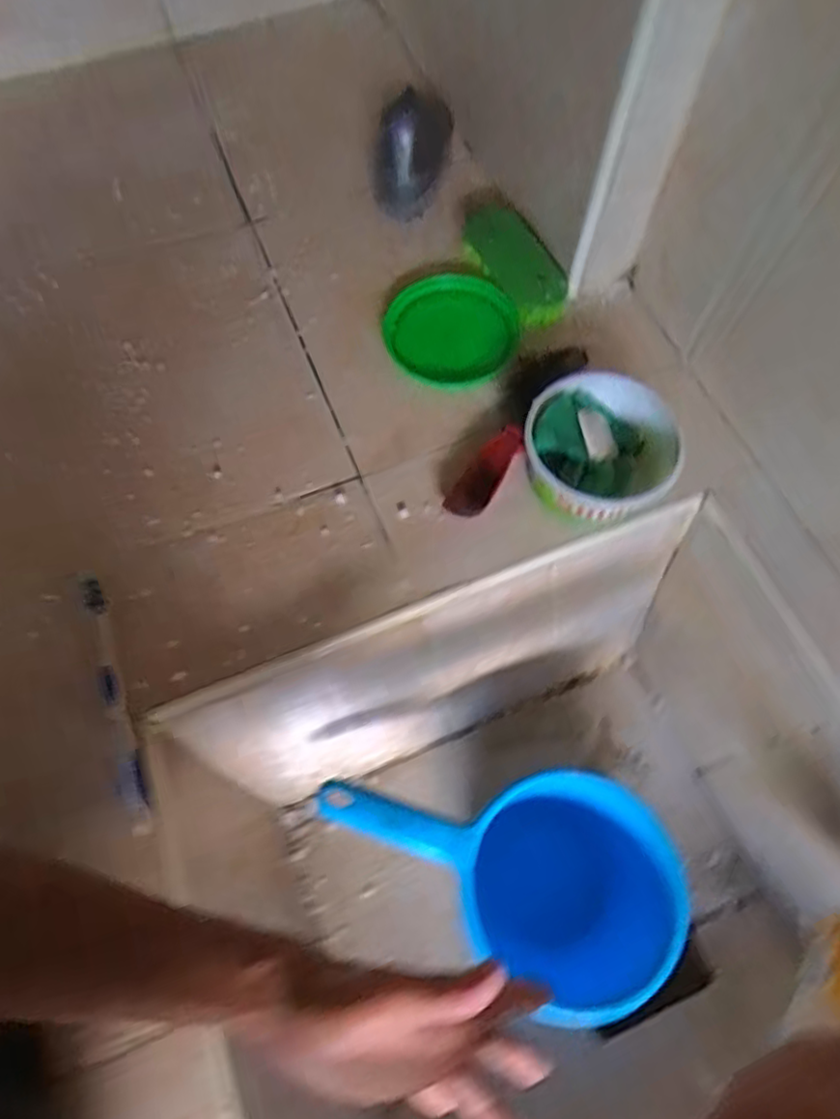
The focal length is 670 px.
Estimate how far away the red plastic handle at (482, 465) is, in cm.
51.4
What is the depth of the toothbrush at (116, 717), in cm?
44.3
